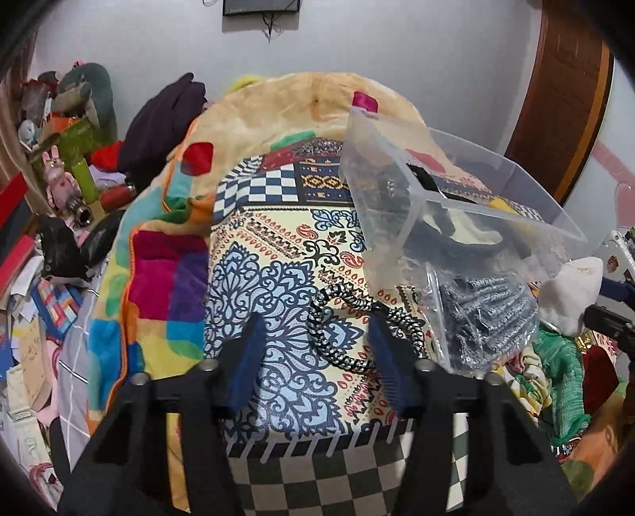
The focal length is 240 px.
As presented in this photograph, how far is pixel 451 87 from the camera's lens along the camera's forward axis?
122.9 centimetres

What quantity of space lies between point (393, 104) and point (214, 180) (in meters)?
0.569

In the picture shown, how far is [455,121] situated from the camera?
1453mm

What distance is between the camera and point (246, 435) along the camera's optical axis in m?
0.087

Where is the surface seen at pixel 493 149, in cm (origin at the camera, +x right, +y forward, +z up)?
(163.9, 167.4, 99.5)

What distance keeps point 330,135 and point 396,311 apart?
416 millimetres

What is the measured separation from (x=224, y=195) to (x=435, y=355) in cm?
22.6

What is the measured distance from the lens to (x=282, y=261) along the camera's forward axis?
0.532 feet

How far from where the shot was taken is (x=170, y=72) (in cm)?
89.7

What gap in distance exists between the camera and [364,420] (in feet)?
0.326

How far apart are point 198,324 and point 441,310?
0.271m

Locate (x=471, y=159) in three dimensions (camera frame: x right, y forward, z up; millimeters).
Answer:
(194, 247, 123)

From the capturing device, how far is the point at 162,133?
0.496 meters

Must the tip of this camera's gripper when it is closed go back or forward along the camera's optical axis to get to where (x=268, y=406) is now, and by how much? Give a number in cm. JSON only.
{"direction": "back", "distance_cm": 3.1}

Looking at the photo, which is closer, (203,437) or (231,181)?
(203,437)

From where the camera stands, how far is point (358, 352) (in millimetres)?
125

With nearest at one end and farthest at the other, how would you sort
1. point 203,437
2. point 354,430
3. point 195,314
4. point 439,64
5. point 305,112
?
point 203,437 → point 354,430 → point 195,314 → point 305,112 → point 439,64

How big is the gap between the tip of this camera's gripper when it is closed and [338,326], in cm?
1.4

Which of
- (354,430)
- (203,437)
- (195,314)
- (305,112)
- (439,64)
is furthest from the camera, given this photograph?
(439,64)

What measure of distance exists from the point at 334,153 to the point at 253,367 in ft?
0.967

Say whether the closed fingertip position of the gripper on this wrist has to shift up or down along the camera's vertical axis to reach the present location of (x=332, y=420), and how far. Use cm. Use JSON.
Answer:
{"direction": "down", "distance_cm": 4.4}

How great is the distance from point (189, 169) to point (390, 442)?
552 mm

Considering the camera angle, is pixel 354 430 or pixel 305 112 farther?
pixel 305 112

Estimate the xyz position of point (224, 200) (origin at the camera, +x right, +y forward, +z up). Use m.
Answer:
(-0.091, 0.221, 0.055)

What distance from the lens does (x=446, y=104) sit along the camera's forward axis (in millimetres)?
1338

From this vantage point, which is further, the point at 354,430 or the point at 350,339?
the point at 350,339

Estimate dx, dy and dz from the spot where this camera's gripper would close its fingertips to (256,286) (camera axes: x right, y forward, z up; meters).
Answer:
(-0.037, 0.015, 0.016)
